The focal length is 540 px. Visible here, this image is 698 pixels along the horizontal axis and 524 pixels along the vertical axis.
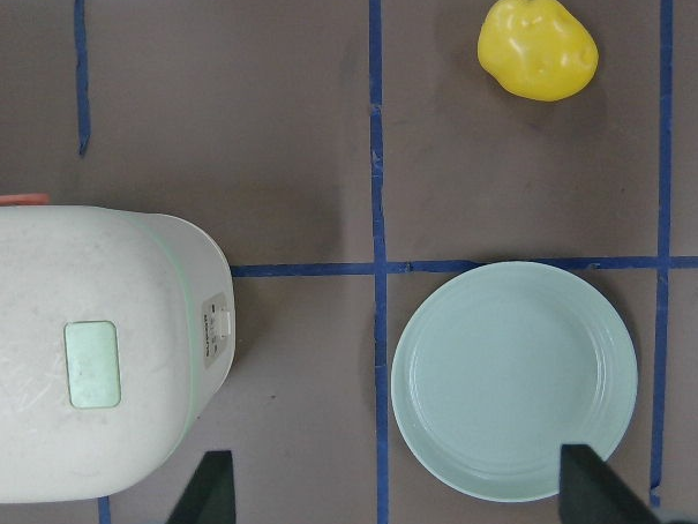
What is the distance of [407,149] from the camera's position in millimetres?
447

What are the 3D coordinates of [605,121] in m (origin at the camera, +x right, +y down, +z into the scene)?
(0.212, -0.116, 0.442)

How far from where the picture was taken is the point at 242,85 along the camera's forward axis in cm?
44.6

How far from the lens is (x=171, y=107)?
449mm

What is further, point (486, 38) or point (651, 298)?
point (651, 298)

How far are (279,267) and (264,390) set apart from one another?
108 millimetres

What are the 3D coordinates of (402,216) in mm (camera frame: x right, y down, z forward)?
(45, -38, 452)

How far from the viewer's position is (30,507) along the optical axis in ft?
1.574

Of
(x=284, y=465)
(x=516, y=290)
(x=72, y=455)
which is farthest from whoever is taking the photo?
(x=284, y=465)

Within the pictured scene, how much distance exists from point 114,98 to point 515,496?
0.473 meters

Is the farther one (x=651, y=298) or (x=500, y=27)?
(x=651, y=298)

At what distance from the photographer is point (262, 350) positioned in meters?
0.463

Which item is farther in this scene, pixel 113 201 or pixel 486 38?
pixel 113 201

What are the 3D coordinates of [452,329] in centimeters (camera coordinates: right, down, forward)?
(8.7, 5.7, 44.8)

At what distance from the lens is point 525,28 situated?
0.390 m

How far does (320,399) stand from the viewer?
0.465 meters

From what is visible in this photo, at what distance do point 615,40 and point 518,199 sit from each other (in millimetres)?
150

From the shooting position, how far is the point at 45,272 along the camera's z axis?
0.270 m

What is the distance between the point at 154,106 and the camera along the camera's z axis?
1.473 feet

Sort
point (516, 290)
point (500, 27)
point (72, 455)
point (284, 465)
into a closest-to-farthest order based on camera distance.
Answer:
point (72, 455), point (500, 27), point (516, 290), point (284, 465)

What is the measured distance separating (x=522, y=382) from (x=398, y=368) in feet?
0.349

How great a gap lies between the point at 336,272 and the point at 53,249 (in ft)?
0.760

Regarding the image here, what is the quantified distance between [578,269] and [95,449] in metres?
0.380
